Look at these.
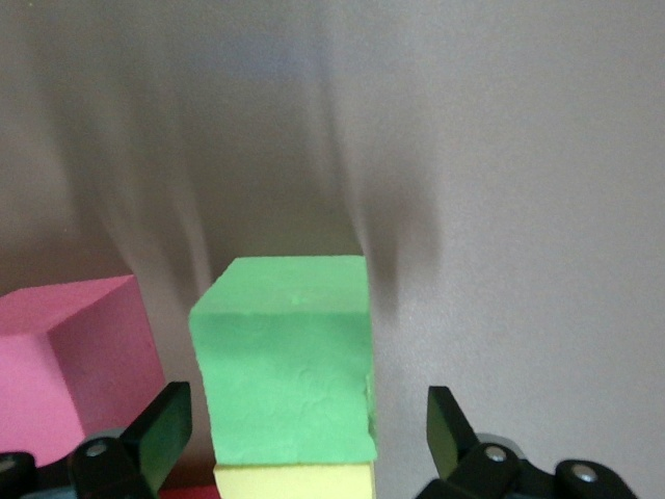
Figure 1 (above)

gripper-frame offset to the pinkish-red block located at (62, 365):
left by 3.3 inches, then up by 1.0 inches, then back by 0.9 inches
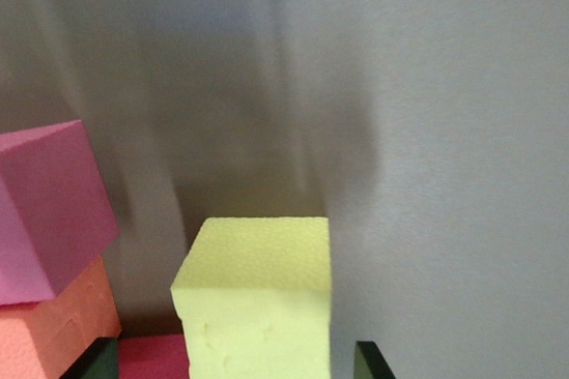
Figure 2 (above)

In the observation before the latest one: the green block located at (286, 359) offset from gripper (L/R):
left by 0.2 inches
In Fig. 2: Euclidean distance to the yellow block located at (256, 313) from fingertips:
1.3 inches
